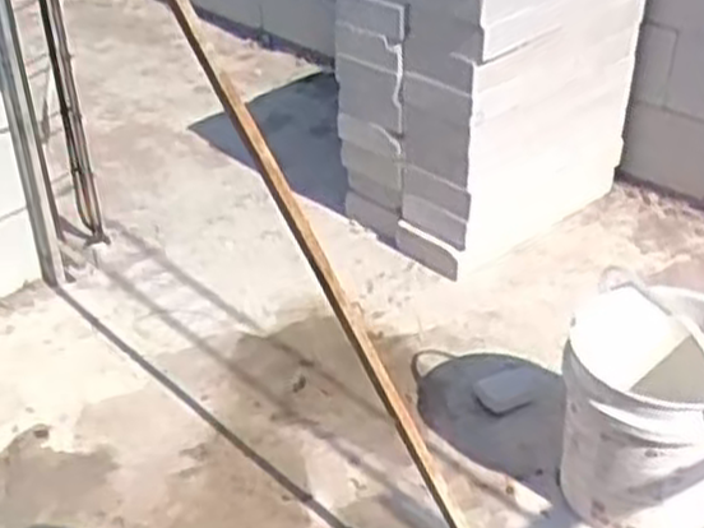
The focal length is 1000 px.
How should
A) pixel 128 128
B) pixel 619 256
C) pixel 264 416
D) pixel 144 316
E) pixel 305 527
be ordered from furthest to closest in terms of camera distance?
1. pixel 128 128
2. pixel 619 256
3. pixel 144 316
4. pixel 264 416
5. pixel 305 527

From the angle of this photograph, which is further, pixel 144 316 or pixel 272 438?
pixel 144 316

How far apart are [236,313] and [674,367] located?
0.87 m

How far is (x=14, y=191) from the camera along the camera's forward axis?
6.533ft

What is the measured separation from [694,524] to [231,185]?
4.423 ft

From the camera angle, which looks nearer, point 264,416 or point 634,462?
point 634,462

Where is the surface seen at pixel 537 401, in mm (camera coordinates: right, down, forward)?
(350, 261, 1945)

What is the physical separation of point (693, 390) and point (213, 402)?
0.86m

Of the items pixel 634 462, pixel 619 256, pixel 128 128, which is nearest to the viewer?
pixel 634 462

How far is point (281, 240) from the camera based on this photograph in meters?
2.30

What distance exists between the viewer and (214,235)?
234.1cm

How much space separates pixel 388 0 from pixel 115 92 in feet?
3.51

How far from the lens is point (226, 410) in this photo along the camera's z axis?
1.93 m

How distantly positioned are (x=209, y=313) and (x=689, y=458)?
3.281 ft

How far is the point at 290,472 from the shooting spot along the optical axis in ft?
5.96

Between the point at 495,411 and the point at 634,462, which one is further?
the point at 495,411

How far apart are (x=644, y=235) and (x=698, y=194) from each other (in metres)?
0.16

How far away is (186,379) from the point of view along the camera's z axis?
1992 mm

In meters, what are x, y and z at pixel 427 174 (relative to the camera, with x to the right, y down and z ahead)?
(0.160, -0.192, 2.179)

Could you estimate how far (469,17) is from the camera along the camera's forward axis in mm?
2006

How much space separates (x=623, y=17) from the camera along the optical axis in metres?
2.26

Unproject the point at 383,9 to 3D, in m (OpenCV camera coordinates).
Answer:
(0.060, -0.505, 2.026)

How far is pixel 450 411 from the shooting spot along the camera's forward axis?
1.90 m
